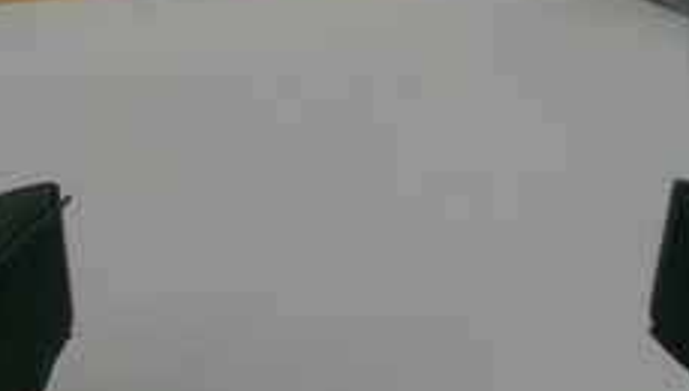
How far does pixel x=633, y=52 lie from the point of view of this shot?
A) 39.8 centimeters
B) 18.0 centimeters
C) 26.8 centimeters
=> A
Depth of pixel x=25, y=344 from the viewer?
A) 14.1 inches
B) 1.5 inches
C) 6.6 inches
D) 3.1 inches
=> D
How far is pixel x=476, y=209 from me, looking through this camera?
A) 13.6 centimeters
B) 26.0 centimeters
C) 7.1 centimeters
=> B
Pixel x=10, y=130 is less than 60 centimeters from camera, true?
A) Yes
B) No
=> A
